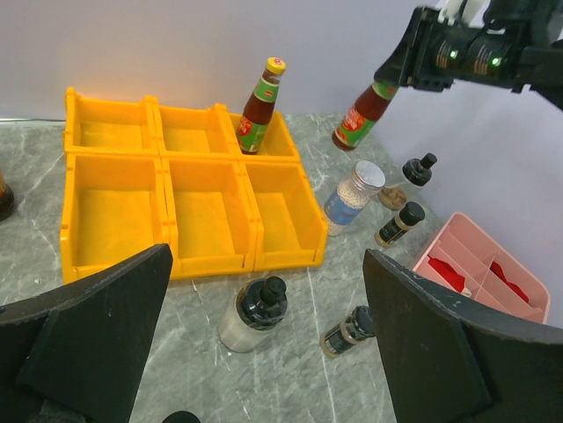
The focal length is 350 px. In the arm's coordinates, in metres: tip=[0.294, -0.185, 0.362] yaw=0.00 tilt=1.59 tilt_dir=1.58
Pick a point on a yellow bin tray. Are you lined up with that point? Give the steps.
Yellow bin tray: at (159, 174)
Spot straight below the gripper: (166, 411)
Error right in the picture: about -0.082 m
Error up in the picture: about 0.277 m
Picture right, in the arm's axes = (cos(yaw), sin(yaw)) = (cos(0.00), sin(0.00)) = (1.000, 0.000)
Picture up, in the arm's axes = (-sin(yaw), cos(yaw)) = (0.000, 1.000)
Move = error right * picture right + error up * picture up = -0.082 * (1.000, 0.000) + 0.277 * (0.000, 1.000) = (-0.082, 0.277) m
Goal = tip + move = (0.294, -0.185) + (-0.082, 0.277) = (0.212, 0.092) m
Length of the move = sqrt((-0.082)^2 + 0.277^2) = 0.289 m
Lined up (within 0.02 m)? 0.289 >= 0.02, so no
